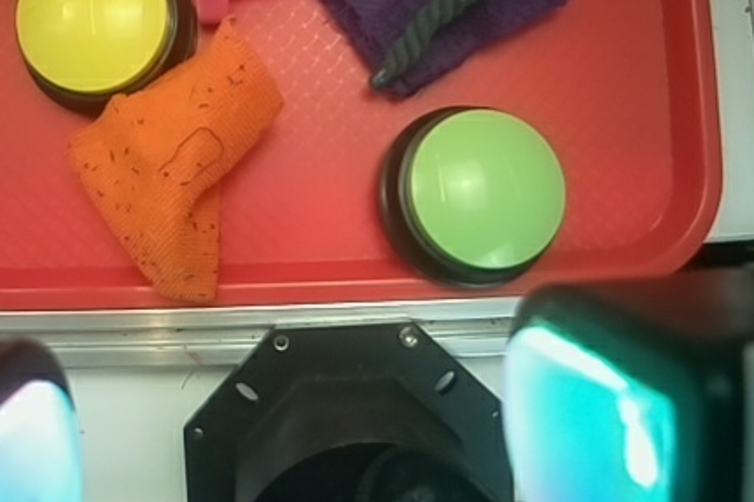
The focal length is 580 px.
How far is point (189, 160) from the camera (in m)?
0.241
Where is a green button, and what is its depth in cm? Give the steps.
Location: (485, 181)
Endpoints: (414, 153), (558, 225)
Size in the image = √((558 - 414)² + (225 - 153)²) = 161 px
Actual size ≈ 6.9 cm
Depth = focal length · actual size / size in the image = 580 · 6.9 / 161 = 24.9 cm
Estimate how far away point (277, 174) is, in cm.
28.5
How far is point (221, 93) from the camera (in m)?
0.238
